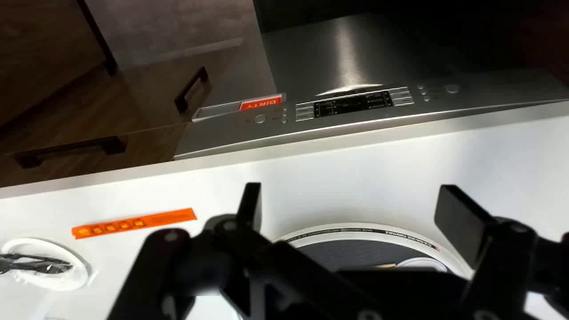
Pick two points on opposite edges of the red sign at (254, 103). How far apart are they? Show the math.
Real span: about 7.8 cm
Opposite edges: (240, 106), (281, 98)
Span in pixels = sqrt((281 - 240)^2 + (106 - 98)^2) = 42 px
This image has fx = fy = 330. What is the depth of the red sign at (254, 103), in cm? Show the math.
Distance = focal length * real span / span in pixels = 330 * 7.8 / 42 = 61.3 cm
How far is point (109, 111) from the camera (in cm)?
82.8
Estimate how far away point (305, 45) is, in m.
0.88
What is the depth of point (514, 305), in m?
0.07
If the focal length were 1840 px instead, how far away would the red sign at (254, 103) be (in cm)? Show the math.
Distance = focal length * real span / span in pixels = 1840 * 7.8 / 42 = 341.7 cm
